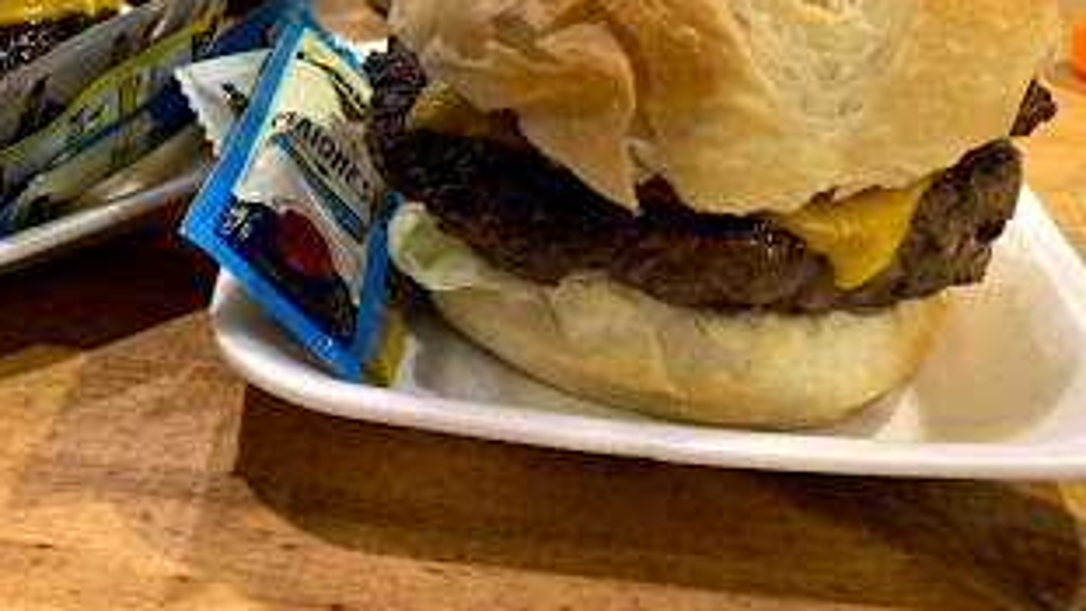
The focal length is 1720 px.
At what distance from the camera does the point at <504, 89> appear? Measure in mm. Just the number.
305

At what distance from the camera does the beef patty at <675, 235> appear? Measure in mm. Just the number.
301

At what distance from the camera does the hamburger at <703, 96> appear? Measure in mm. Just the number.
290

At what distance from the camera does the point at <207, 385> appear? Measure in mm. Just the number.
332

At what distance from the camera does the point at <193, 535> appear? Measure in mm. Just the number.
296

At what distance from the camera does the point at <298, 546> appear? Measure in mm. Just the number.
294

